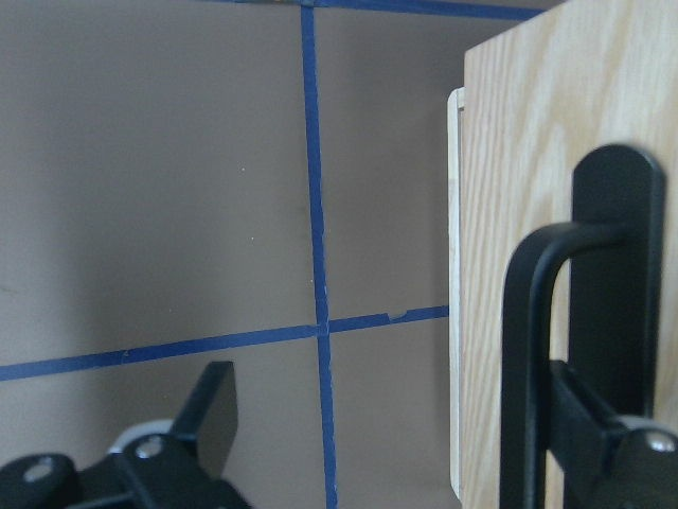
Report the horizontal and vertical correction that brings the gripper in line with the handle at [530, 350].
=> 3.9 centimetres right; 1.6 centimetres up
